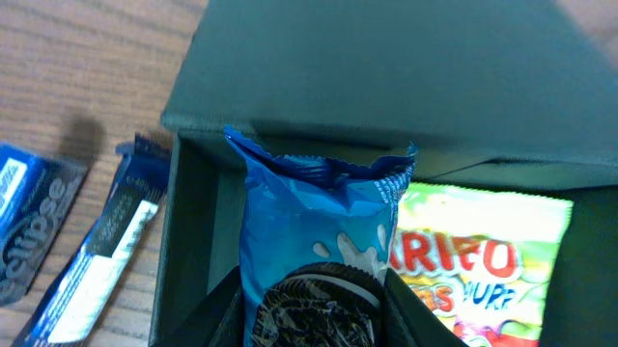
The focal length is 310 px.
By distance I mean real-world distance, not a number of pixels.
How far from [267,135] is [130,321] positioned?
0.140m

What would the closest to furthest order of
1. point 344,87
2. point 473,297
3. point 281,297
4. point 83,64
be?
1. point 281,297
2. point 344,87
3. point 473,297
4. point 83,64

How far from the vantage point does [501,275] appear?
0.551ft

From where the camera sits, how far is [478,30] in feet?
0.526

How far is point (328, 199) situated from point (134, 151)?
12.4 centimetres

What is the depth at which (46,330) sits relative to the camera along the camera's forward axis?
13.9 centimetres

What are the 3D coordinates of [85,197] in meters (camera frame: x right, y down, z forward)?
(-0.128, 0.013, 0.176)

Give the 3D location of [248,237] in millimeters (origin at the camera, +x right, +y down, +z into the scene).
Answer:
(-16, 16, 78)

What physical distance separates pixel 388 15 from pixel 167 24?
0.135 meters

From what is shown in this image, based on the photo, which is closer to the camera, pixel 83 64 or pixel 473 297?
pixel 473 297

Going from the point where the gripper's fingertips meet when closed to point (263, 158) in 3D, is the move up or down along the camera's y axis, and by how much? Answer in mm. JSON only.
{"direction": "up", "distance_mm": 38}

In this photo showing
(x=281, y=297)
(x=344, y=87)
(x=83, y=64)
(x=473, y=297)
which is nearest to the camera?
(x=281, y=297)

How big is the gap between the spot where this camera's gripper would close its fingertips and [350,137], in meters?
0.052

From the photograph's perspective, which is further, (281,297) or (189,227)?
(189,227)

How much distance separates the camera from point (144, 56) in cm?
19.0

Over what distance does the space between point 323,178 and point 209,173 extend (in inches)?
3.54

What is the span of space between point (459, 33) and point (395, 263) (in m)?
0.122

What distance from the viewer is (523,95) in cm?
13.5

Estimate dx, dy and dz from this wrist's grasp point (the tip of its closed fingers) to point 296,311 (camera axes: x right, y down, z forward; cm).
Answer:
(-0.2, -0.5, -3.0)

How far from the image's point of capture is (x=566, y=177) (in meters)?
0.138

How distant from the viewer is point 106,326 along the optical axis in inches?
6.64

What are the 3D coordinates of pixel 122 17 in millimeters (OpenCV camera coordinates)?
(-117, -97, 192)

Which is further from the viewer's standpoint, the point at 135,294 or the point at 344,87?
the point at 135,294

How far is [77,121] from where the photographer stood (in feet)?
0.594

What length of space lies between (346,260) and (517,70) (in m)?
0.132

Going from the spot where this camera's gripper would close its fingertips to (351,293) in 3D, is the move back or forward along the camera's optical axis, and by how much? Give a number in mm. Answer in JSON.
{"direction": "back", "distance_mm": 24}

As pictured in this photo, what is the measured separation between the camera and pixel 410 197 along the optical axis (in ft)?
0.570
